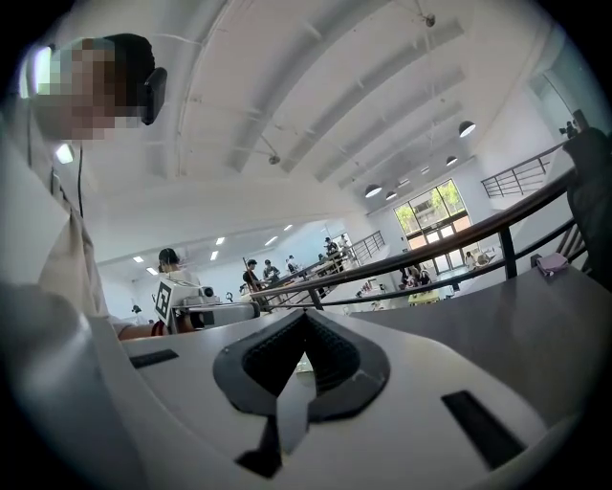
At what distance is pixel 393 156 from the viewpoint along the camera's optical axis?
4.67 metres

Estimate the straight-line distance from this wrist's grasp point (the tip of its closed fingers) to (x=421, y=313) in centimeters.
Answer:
77.1

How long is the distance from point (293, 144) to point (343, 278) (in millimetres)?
3457

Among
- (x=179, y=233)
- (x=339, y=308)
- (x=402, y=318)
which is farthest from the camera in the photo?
(x=339, y=308)

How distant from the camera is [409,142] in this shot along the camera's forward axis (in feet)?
12.27

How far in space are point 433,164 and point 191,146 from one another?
305.81 inches

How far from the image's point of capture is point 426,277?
15.554ft

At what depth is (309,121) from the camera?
8.623ft

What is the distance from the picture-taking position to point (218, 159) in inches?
96.62

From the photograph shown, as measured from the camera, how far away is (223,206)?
99.15 inches

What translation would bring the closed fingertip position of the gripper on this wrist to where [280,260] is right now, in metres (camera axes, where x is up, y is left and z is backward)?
(-0.815, 1.075, -5.775)

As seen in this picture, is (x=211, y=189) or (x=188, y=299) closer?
(x=188, y=299)

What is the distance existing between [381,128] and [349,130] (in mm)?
994

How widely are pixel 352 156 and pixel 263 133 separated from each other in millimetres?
2917

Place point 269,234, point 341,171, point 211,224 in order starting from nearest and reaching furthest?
point 211,224, point 341,171, point 269,234

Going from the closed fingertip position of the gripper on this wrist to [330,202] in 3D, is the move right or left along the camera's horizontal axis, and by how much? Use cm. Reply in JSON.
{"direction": "right", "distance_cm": 85.0}

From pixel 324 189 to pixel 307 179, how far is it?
79.6 centimetres

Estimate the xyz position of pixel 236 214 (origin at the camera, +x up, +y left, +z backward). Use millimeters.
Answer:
(491, 1378, -2657)

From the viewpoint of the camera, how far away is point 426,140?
148.19 inches

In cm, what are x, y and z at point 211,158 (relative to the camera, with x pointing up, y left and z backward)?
(160.7, 187.3, -232.7)

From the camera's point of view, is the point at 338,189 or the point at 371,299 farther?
the point at 338,189

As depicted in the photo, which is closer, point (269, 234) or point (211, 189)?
point (211, 189)

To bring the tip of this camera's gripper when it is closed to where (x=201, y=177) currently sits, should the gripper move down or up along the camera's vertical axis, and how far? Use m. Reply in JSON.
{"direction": "up", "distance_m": 1.290}

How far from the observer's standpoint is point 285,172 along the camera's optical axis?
403.4cm

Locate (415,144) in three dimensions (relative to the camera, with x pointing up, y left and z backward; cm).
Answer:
(358.7, -410.8, -410.3)

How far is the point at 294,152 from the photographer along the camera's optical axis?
11.391ft

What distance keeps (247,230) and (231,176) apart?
51.94 inches
